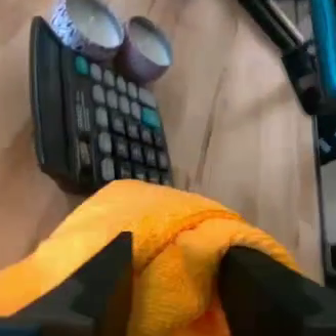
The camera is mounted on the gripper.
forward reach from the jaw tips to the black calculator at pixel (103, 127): 6.6 inches.
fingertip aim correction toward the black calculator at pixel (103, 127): Left 1.6 inches, up 0.4 inches.
